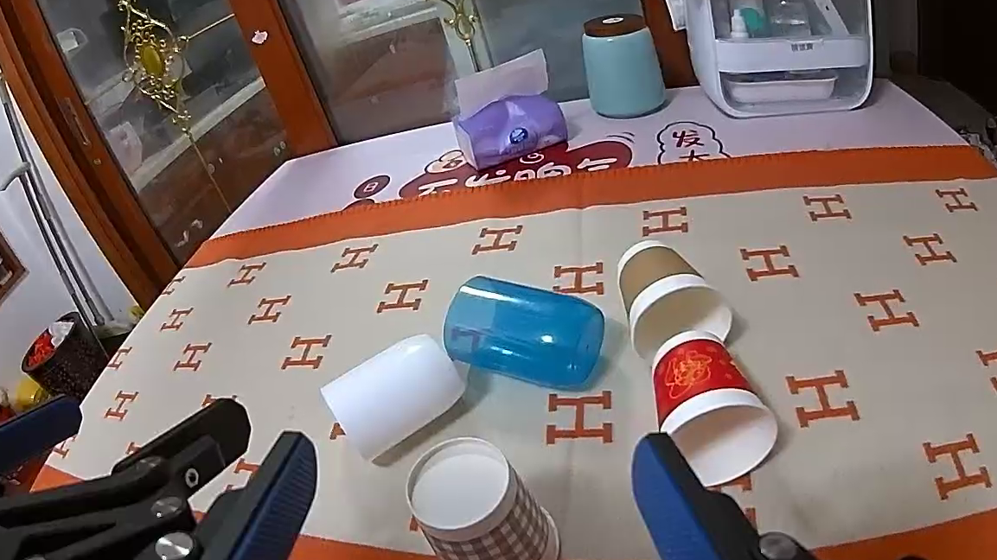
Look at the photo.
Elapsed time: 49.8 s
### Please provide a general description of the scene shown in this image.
The image shows a table covered with a patterned cloth, on which several cups are scattered, most of them lying on their sides. Further items stand towards the back of the table, in front of a glass-fronted cabinet with wooden frames. Parts of a gripper are visible along the lower edge of the view.

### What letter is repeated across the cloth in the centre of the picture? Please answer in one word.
H

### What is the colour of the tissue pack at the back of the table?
Purple

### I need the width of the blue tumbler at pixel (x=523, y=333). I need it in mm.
66 mm

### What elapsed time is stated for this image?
The stated elapsed time is 49.8 s.

